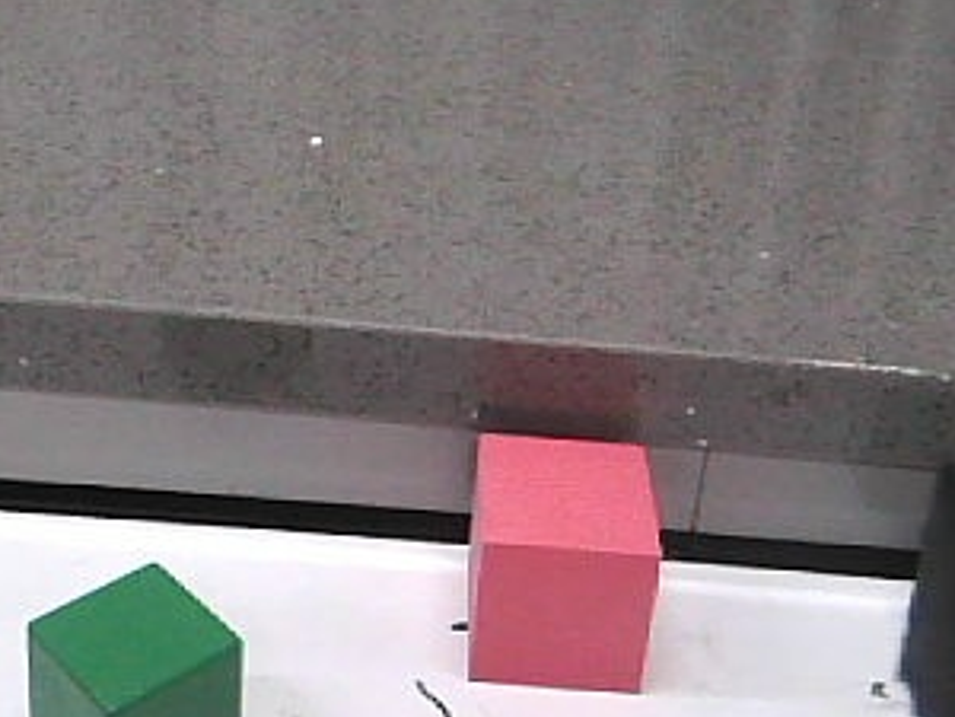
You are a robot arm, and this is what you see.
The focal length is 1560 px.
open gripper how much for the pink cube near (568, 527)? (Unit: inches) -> around 2.4 in
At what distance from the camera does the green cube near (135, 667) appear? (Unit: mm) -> around 463 mm
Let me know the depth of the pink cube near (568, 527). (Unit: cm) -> around 51.6 cm
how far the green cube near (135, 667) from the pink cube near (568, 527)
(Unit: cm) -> around 14.7 cm
